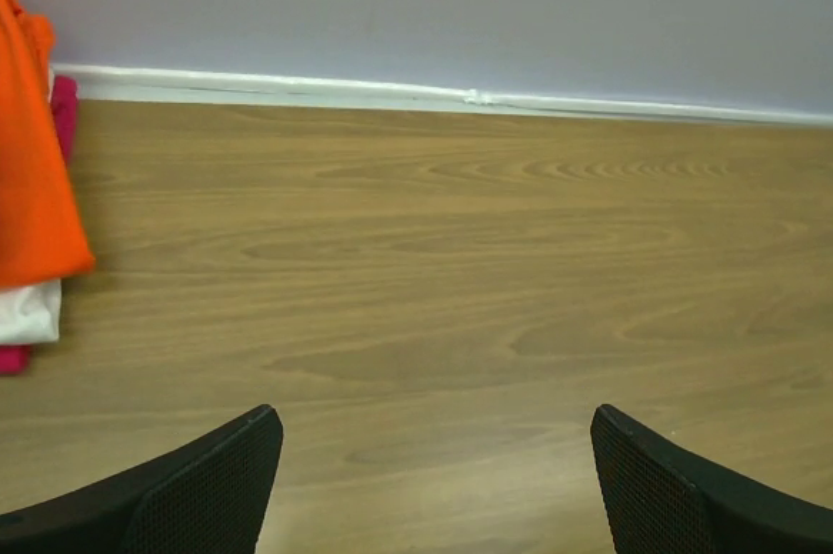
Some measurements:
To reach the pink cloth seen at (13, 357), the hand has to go left.
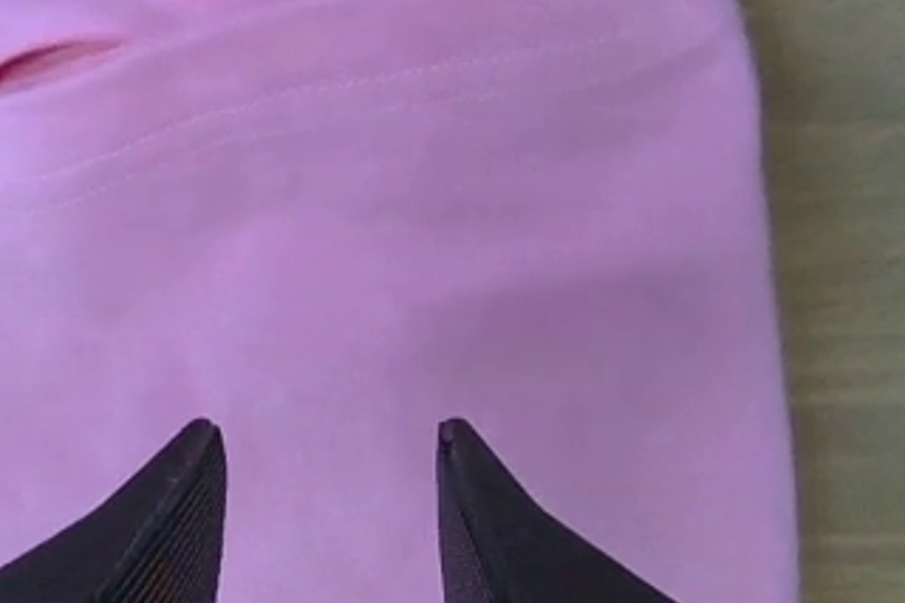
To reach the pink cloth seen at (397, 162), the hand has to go right.
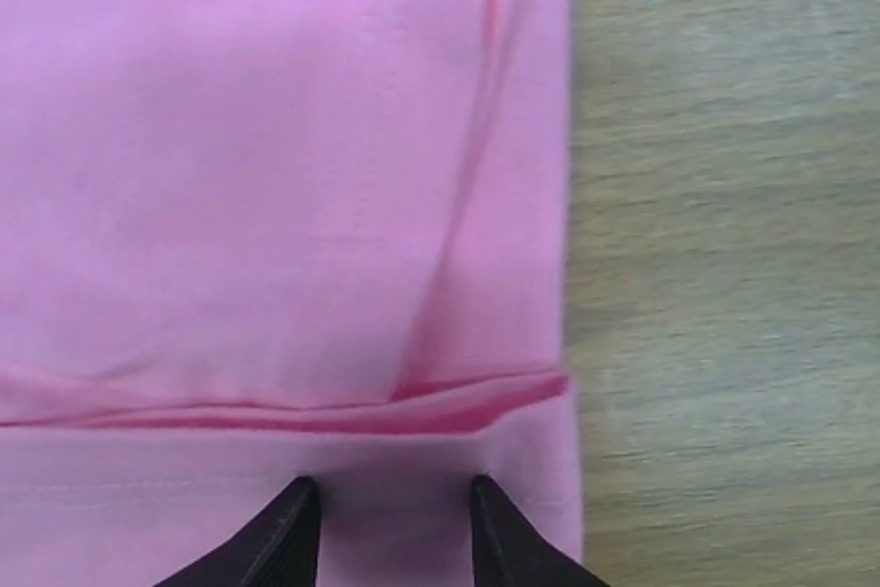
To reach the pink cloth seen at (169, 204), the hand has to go left.
